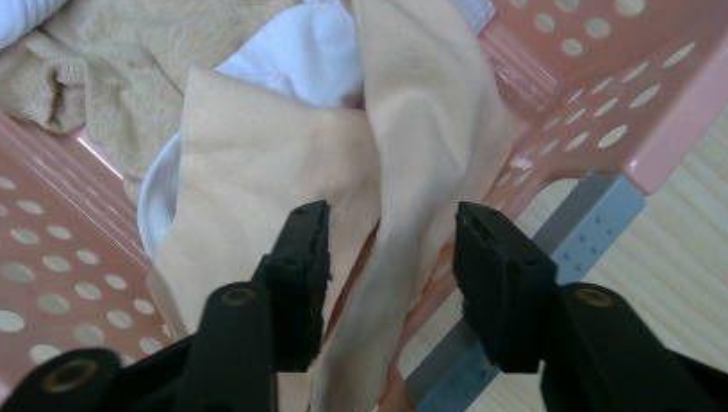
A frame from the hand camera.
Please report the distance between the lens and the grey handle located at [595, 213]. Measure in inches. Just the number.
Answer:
3.8
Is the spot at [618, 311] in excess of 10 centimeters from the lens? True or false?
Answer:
False
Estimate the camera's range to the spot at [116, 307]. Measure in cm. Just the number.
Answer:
14.1
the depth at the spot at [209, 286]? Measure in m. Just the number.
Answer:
0.139
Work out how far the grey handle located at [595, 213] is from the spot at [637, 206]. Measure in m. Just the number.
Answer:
0.012
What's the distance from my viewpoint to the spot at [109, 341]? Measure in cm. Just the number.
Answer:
12.5
